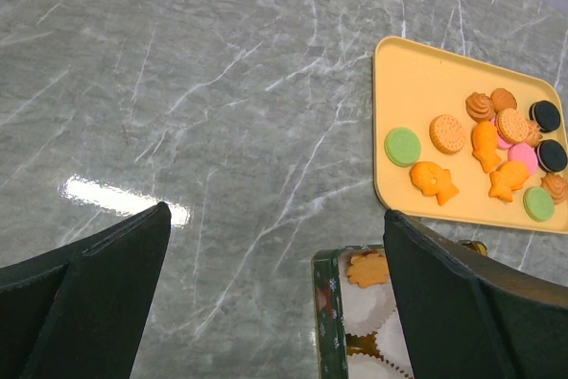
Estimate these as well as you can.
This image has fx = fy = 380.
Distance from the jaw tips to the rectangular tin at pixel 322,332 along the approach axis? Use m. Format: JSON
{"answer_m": 0.022}
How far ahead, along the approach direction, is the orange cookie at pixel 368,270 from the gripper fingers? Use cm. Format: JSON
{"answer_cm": 7.5}
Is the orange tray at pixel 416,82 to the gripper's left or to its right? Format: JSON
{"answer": "right"}
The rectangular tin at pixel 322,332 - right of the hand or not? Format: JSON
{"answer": true}
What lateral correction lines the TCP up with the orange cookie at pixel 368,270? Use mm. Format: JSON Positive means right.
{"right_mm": 80}
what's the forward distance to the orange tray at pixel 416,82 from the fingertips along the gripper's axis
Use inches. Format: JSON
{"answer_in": 12.0}
